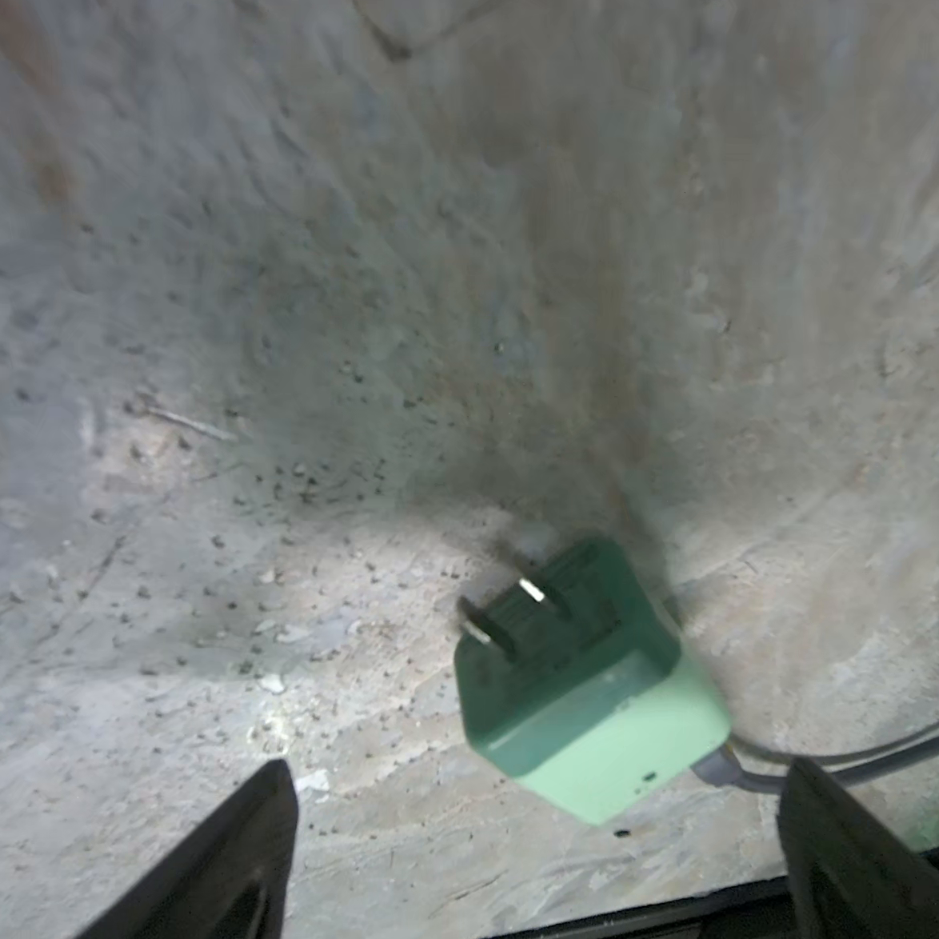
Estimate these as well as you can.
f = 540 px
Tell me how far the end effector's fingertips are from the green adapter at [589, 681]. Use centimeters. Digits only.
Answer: 1.9
